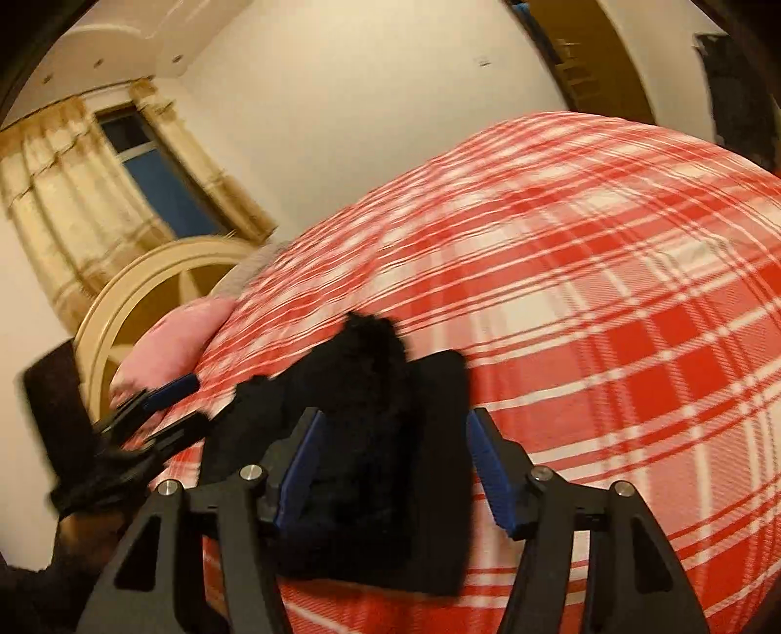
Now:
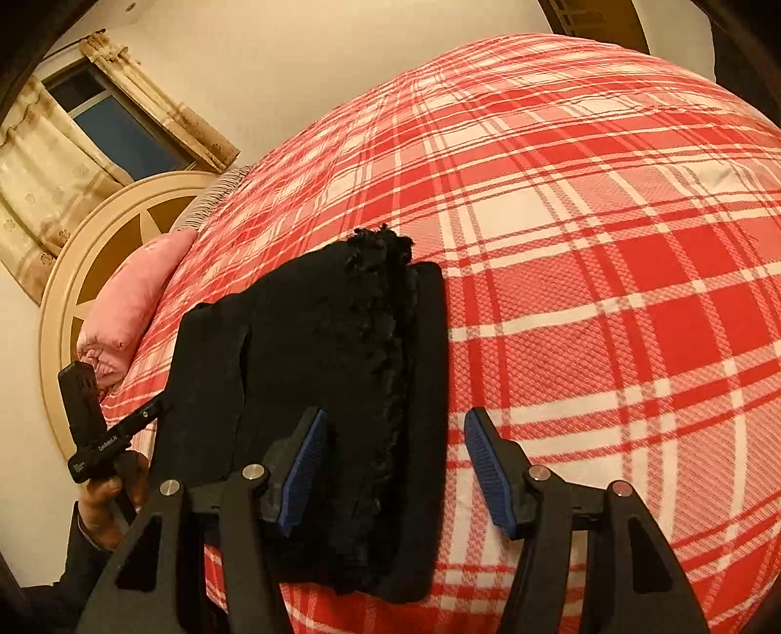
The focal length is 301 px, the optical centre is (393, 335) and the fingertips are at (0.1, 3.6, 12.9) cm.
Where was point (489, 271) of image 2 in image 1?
[509, 360]
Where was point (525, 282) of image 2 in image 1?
[535, 367]
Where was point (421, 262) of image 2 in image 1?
[460, 354]
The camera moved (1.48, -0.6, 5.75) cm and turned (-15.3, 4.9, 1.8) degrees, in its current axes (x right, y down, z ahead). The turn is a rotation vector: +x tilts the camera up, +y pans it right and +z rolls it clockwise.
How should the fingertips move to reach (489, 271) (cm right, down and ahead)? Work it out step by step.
In image 1: (509, 360)
Lens distortion: small
Corrected for the turn = (509, 360) rotated by (15.3, -4.9, -1.8) degrees = (481, 276)
Shift in x = 481 - 489 = -8 px, too small to triangulate
Estimated depth ≈ 15.2 cm
Right of the camera ≈ 5.1 cm
Down from the camera ≈ -3.4 cm
Offset = (right, down, depth) - fingertips = (5.1, -3.4, 15.2) - (0.1, 3.6, 12.9) = (5.0, -7.0, 2.3) cm
Would the fingertips close on that exact spot? no
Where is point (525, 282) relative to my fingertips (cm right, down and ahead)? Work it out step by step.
In image 1: (535, 367)
Lens distortion: too large to triangulate
Estimated depth ≈ 13.8 cm
Right of the camera ≈ 6.6 cm
Down from the camera ≈ -2.6 cm
Offset = (right, down, depth) - fingertips = (6.6, -2.6, 13.8) - (0.1, 3.6, 12.9) = (6.5, -6.2, 0.9) cm
Would the fingertips close on that exact spot? no
